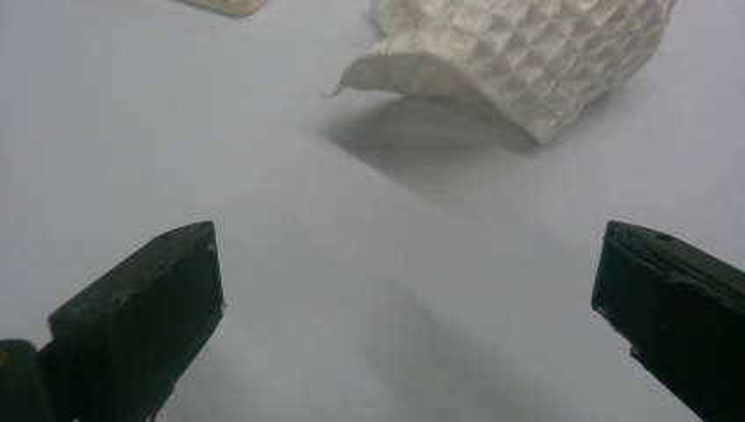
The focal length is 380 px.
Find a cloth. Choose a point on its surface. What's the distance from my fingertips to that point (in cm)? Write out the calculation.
Where the fingertips would meet: pixel (402, 232), depth: about 11.2 cm
Cloth: pixel (529, 60), depth: about 15.2 cm
Forward = object depth - fingertip depth = 15.2 - 11.2 = 4.0 cm
Right of the fingertips: about 5.4 cm
Down from the fingertips: about -6.6 cm
Straight-line distance = sqrt(forward^2 + right^2 + down^2) = sqrt(4.0^2 + 5.4^2 + (-6.6)^2) = 9.4 cm
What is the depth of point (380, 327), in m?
0.141
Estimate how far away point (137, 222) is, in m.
0.164
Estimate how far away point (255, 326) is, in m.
0.141
